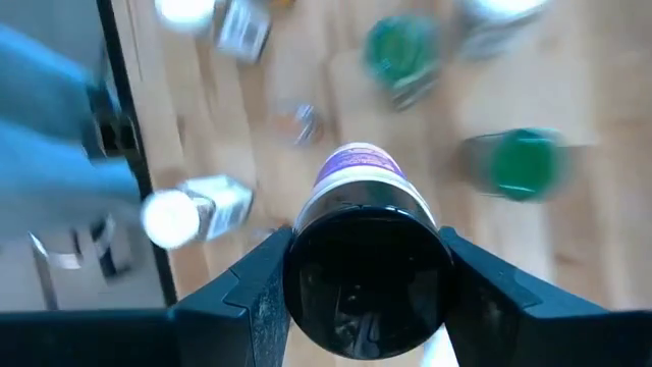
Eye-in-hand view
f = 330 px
nearer item, the black lid located at <367, 280> vs the spot at pixel <303, 184> = the black lid located at <367, 280>
measured depth of the spot at pixel <268, 67> = 0.341 metres
the spot at pixel <488, 305> range from camera = 0.069 metres
range to the spot at pixel <265, 144> = 0.352 metres
deeper object, the spot at pixel <282, 178> vs the spot at pixel <533, 46> = the spot at pixel <282, 178>
measured depth of the spot at pixel <132, 156> = 0.377 metres
